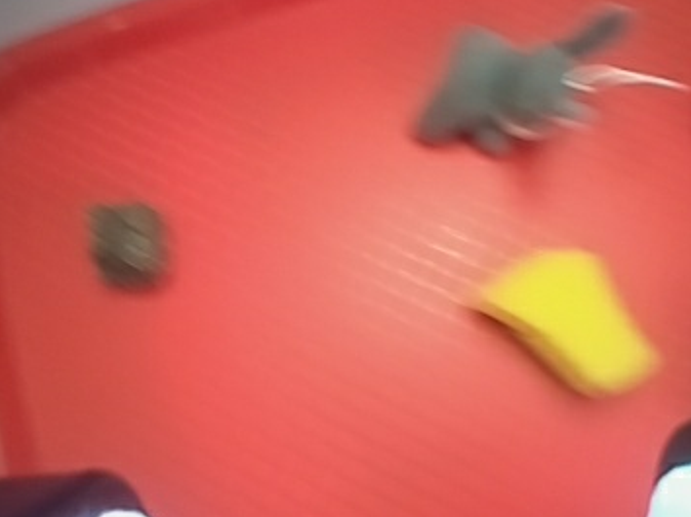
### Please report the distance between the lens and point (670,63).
29.3 centimetres

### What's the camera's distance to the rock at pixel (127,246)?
28.0 centimetres

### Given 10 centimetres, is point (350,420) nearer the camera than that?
no

